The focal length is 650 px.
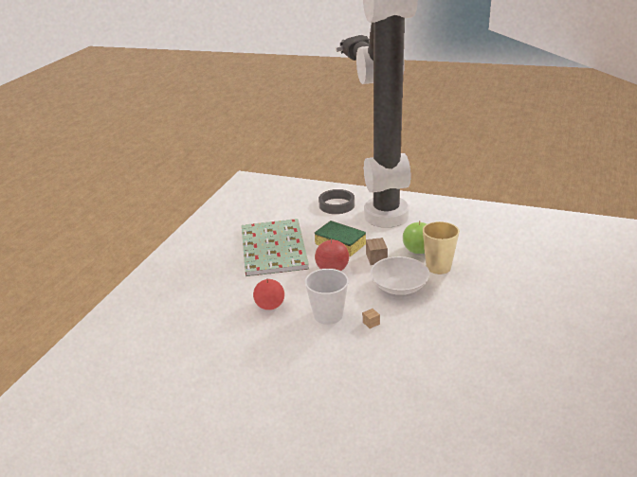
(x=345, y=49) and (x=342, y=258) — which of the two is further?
(x=345, y=49)

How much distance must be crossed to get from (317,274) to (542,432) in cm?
49.6

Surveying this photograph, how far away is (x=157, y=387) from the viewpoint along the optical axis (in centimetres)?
114.8

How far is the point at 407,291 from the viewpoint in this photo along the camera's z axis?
4.323 feet

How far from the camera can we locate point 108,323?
1.312 meters

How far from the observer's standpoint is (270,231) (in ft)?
5.153

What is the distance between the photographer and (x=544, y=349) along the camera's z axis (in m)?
1.197

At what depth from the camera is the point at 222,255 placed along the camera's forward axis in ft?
4.970

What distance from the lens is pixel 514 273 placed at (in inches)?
55.26

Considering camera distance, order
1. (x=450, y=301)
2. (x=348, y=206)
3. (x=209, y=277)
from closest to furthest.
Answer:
(x=450, y=301)
(x=209, y=277)
(x=348, y=206)

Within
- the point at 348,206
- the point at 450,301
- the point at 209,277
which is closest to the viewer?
the point at 450,301

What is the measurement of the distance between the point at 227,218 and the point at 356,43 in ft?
1.811

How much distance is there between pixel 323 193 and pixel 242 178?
287 millimetres

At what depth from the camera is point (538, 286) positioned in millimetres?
1360

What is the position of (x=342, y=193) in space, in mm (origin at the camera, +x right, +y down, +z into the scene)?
(63, -119, 1714)

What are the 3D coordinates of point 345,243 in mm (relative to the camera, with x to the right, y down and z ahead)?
(61, 12, 1471)

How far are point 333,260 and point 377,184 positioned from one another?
0.249m

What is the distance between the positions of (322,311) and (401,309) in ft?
0.549

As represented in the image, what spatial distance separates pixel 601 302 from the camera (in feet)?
4.288

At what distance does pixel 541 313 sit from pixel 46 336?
7.125ft

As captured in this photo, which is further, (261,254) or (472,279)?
(261,254)

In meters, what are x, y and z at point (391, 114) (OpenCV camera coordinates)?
(0.163, -0.276, 1.452)
